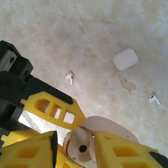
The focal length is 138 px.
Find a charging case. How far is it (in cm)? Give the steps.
Location: (125, 58)
Edges: (115, 64), (136, 54)
Size in the image = sqrt((136 - 115)^2 + (64 - 54)^2) = 23 px
Physical size: about 5.9 cm
Distance from the camera = focal length * physical size / size in the image = 138 * 5.9 / 23 = 35.4 cm
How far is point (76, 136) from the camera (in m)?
0.099
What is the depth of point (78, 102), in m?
0.373
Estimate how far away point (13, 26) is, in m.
0.423
